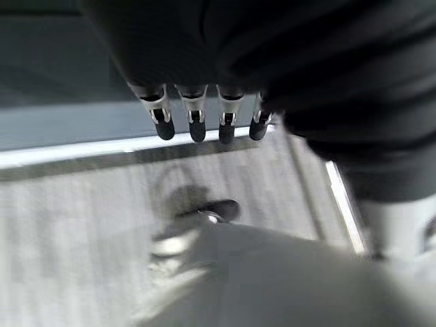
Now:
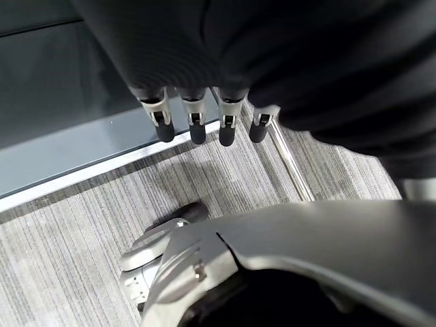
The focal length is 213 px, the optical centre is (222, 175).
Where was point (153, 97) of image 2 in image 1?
on the gripper
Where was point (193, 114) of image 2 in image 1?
on the gripper
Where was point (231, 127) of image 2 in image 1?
on the gripper
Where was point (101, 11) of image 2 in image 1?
on the gripper
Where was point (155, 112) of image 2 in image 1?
on the gripper
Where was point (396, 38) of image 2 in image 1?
on the gripper
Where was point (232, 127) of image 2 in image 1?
on the gripper
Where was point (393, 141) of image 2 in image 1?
on the gripper
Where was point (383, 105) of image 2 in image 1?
on the gripper
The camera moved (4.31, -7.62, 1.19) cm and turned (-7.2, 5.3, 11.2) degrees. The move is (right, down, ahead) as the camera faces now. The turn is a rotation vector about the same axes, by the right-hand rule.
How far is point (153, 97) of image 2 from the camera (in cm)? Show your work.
In image 1: it moves with the camera, so can't triangulate
Depth ~ 12.1 cm
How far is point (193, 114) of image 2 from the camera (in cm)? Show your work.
In image 1: it moves with the camera, so can't triangulate
Depth ~ 16.9 cm
